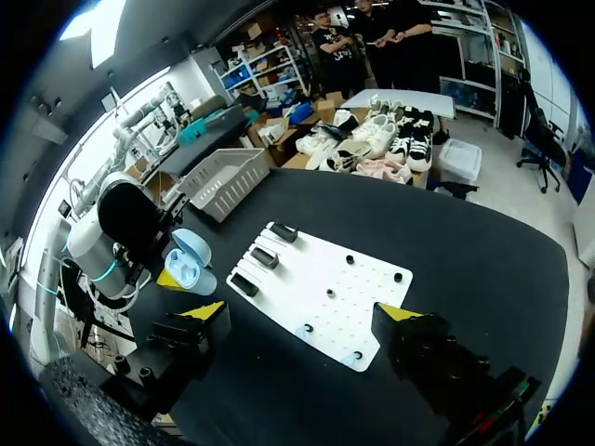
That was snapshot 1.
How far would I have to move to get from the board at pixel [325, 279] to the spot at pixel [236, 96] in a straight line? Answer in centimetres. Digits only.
511.4

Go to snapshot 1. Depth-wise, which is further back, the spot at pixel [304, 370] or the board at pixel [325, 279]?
board at pixel [325, 279]

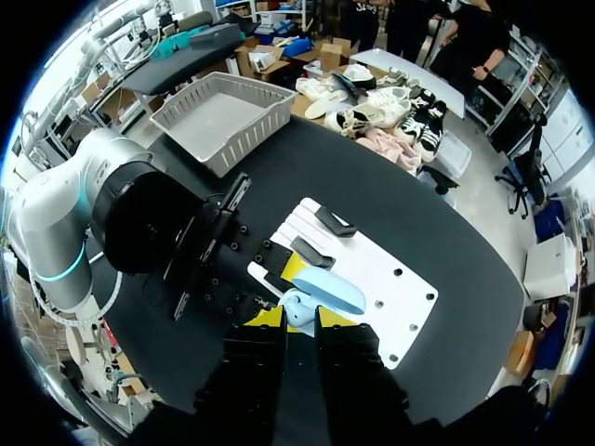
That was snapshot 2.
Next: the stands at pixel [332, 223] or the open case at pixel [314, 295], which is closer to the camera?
open case

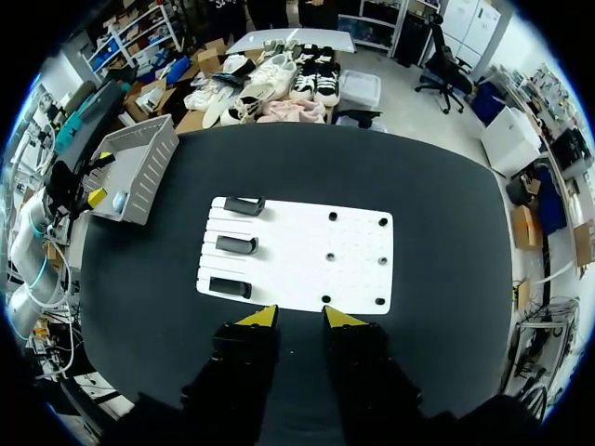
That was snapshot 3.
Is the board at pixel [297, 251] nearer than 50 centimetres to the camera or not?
yep

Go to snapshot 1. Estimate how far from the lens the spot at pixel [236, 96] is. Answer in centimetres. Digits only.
373.6

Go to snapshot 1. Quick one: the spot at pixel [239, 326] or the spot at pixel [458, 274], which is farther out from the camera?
spot at pixel [239, 326]

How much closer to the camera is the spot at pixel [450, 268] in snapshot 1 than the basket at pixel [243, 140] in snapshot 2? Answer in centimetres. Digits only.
9.9

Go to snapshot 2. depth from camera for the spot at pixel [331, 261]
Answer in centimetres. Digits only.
26.4

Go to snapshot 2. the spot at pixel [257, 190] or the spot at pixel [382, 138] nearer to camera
spot at pixel [257, 190]

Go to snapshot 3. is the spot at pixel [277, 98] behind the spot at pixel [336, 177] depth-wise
yep

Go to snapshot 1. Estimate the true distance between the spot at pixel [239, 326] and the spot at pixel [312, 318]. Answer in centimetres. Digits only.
13.5

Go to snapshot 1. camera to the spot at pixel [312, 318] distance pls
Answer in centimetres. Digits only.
26.7

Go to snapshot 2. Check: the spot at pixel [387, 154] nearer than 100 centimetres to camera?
yep

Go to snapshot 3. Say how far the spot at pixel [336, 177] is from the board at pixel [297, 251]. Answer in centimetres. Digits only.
14.4

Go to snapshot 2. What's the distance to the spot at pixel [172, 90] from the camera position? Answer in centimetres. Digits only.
73.6

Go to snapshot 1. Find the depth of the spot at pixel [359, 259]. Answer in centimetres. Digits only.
29.6

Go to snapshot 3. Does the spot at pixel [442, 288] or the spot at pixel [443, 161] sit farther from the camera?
spot at pixel [443, 161]

